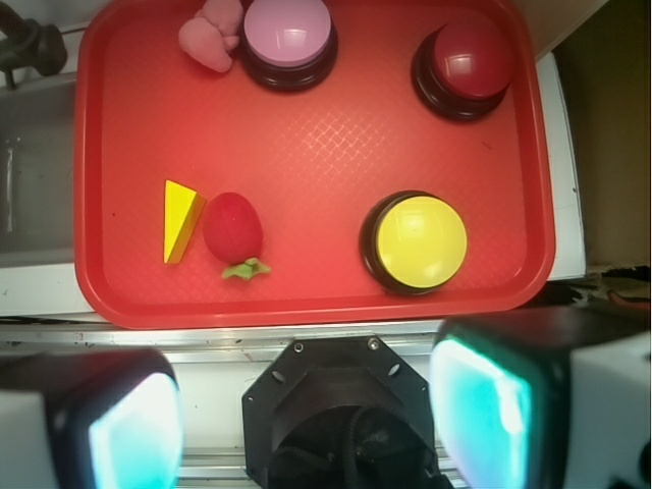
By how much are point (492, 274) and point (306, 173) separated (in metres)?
0.186

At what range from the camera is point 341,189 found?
0.958 feet

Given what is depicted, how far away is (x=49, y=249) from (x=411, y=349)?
0.338m

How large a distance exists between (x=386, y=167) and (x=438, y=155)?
4.8 centimetres

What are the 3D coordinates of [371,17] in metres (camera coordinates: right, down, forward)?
(0.056, -0.212, 0.296)

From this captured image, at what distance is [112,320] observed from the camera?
10.78 inches

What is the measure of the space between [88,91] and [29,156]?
0.297ft

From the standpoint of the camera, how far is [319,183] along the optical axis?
292mm

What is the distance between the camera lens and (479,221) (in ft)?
0.960

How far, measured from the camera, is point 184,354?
0.285 metres

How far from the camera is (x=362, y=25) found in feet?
0.971

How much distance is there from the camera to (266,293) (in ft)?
0.945

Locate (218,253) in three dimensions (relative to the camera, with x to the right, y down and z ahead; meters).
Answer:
(-0.072, 0.003, 0.264)

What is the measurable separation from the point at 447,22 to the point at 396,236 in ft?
0.710

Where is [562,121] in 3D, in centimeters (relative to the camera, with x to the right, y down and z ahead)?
(24.2, -12.2, 30.1)

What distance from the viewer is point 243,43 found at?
27.7 cm

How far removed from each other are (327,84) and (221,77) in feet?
0.310

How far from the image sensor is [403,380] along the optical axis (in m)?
0.271
